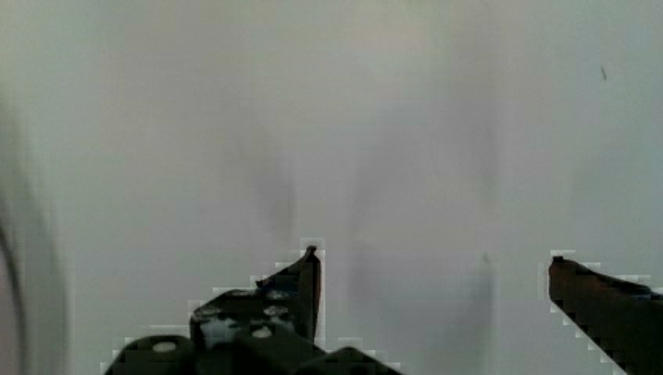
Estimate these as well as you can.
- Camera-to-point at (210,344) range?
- Around 10.4 cm.
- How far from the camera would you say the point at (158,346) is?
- The point at (158,346) sits about 9.6 cm away.
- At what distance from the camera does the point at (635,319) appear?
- Depth: 12.4 cm.
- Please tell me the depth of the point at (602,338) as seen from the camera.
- 14.0 cm or so.
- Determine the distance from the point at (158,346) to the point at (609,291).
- Best guess: 11.9 cm.
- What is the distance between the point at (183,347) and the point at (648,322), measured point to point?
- 10.9 cm
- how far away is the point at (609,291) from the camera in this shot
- That's 13.6 cm.
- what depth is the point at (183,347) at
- Close to 9.5 cm.
